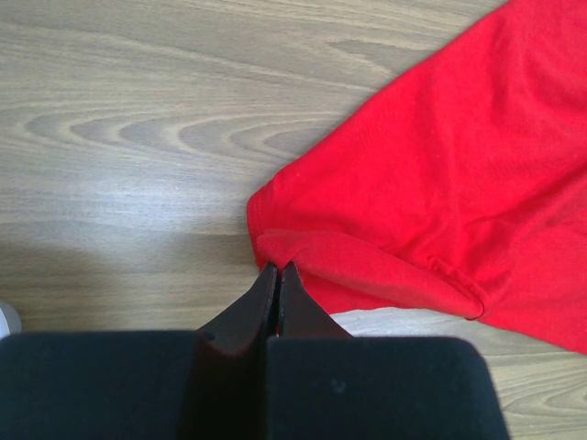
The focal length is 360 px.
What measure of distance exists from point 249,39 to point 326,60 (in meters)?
0.06

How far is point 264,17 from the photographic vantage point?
250 mm

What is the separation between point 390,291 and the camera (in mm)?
246

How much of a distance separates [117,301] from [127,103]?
0.13 m

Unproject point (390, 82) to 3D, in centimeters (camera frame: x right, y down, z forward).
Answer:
(7.2, -10.9, 27.4)

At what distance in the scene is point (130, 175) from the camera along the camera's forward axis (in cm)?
22.7

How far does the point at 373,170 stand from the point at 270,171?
2.99 inches

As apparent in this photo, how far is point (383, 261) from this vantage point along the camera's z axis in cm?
24.3

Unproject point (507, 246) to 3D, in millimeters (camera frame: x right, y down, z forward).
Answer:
(169, 17, 284)

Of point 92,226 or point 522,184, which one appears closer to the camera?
point 92,226

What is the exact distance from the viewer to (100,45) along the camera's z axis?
22.3 cm

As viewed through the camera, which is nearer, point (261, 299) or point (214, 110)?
point (261, 299)

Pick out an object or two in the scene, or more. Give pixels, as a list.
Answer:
- folded red hem (367, 266)

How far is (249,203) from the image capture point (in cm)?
24.1

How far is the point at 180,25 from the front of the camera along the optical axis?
0.772 feet

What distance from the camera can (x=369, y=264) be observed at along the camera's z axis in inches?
9.31

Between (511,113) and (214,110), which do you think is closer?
(214,110)
